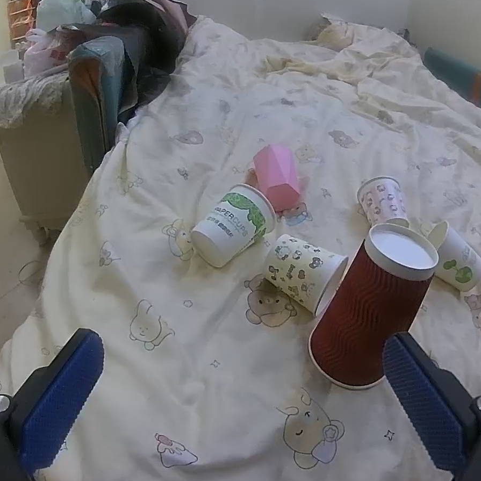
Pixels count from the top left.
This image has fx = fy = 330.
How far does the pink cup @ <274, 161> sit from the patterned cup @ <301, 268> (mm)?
It comes to 215 mm.
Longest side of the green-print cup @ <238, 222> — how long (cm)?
It's about 9.9 cm long.
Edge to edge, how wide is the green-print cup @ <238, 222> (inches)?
Roughly 2.3 in.
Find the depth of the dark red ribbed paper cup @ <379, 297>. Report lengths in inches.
Looks like 8.7 in.
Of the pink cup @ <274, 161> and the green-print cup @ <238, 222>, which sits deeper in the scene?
The pink cup is further.
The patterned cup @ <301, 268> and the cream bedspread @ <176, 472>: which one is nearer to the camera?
the cream bedspread
